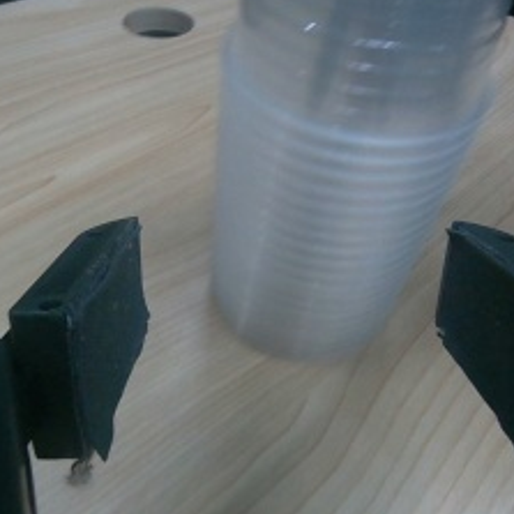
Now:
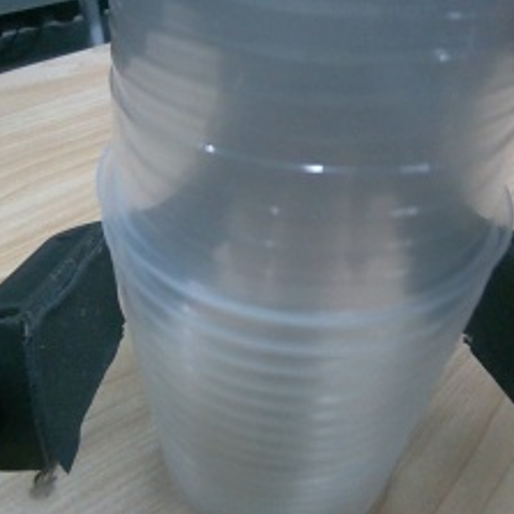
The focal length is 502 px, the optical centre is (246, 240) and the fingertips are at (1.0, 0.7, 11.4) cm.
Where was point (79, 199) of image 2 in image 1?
[110, 114]
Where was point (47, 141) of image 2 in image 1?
[70, 65]
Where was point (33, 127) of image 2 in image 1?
[54, 52]
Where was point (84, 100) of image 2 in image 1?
[96, 30]
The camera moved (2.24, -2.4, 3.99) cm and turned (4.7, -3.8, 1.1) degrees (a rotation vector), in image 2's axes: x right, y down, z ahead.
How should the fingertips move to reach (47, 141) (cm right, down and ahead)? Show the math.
Same point in image 1: (70, 65)
Lens distortion: small
Without the rotation = (70, 65) rotated by (-4.7, 3.8, -1.1) degrees = (108, 116)
Parallax in x = 108 - 47 = 61 px
Pixels from centre = 108 - 246 = -138 px
Depth = (focal length × move right - pixels from centre × move ahead) / parallax = (502 × 2.24 - (-138) × 3.99) / 61 = (1124.48 - (-550.62)) / 61 = 1675.1 / 61 = 27.5 cm
Right of the camera = (x - centre x) × depth / focal length = (47 - 246) × 27.5 / 502 = -10.9 cm
Down from the camera = (y - centre y) × depth / focal length = (141 - 240) × 27.5 / 502 = -5.4 cm
From the fingertips = (right, down, depth) - fingertips = (-10.9, -5.4, 27.5) - (1.0, 0.7, 11.4) = (-11.9, -6.1, 16.1) cm
Between the fingers? no
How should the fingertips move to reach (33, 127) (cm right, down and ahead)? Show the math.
Same point in image 1: (54, 52)
Lens distortion: small
Without the rotation = (54, 52) rotated by (-4.7, 3.8, -1.1) degrees = (93, 104)
Parallax in x = 93 - 33 = 60 px
Pixels from centre = 93 - 246 = -153 px
Depth = (focal length × move right - pixels from centre × move ahead) / parallax = (502 × 2.24 - (-153) × 3.99) / 60 = (1124.48 - (-610.47)) / 60 = 1734.95 / 60 = 28.9 cm
Right of the camera = (x - centre x) × depth / focal length = (33 - 246) × 28.9 / 502 = -12.3 cm
Down from the camera = (y - centre y) × depth / focal length = (127 - 240) × 28.9 / 502 = -6.5 cm
From the fingertips = (right, down, depth) - fingertips = (-12.3, -6.5, 28.9) - (1.0, 0.7, 11.4) = (-13.3, -7.2, 17.5) cm
Between the fingers? no
